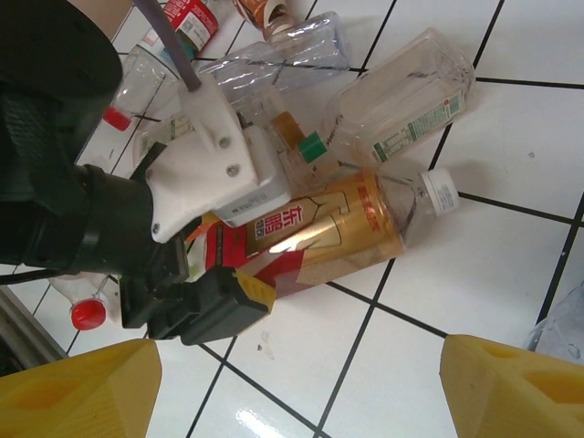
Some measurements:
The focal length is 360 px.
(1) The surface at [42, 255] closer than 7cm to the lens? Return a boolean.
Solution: false
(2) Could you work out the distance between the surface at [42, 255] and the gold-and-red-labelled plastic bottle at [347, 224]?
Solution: Close to 17.1cm.
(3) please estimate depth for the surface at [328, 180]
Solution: Roughly 31.1cm.
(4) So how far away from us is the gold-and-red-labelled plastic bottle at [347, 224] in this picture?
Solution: The gold-and-red-labelled plastic bottle at [347, 224] sits about 24.0cm away.
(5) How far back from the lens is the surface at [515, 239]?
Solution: 24.1cm from the camera.
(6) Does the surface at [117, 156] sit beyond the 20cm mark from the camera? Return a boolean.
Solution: true
